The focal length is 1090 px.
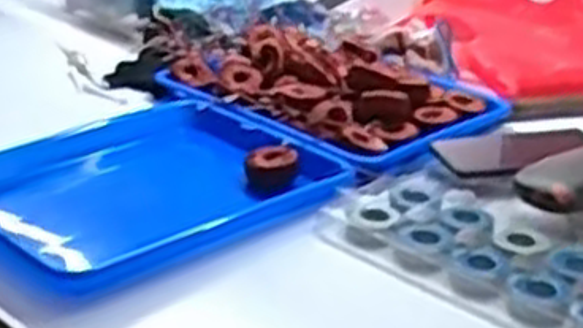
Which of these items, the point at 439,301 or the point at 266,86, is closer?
the point at 439,301

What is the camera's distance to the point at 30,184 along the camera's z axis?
40.07 inches

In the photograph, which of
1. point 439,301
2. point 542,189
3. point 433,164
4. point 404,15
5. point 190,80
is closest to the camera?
point 439,301

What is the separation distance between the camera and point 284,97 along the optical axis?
1071mm

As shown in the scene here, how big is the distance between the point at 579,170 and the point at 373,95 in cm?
22.2

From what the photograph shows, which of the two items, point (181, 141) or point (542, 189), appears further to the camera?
point (181, 141)

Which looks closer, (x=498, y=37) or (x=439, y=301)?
(x=439, y=301)

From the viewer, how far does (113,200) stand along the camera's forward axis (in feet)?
3.51

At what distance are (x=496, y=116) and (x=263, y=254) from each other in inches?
13.78

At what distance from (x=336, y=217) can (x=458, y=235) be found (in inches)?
4.00

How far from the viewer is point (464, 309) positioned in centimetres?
85.4

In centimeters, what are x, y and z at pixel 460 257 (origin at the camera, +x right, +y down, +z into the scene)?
(13.3, 7.4, 89.2)

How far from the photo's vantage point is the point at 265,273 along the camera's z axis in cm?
90.7

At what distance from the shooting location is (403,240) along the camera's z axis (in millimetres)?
926

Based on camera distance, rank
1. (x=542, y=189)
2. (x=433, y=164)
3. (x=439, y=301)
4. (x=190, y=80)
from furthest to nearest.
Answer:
(x=190, y=80)
(x=433, y=164)
(x=542, y=189)
(x=439, y=301)

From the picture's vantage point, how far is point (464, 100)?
1163mm

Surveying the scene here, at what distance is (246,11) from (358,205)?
464 millimetres

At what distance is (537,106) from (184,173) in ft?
1.30

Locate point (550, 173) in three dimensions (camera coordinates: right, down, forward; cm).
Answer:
(22.4, 0.7, 97.6)

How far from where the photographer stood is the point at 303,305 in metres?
0.90

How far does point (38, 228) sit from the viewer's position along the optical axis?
3.346 ft

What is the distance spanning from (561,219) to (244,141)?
297 mm

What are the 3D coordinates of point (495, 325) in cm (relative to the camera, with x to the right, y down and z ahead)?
(15.0, 11.9, 83.8)
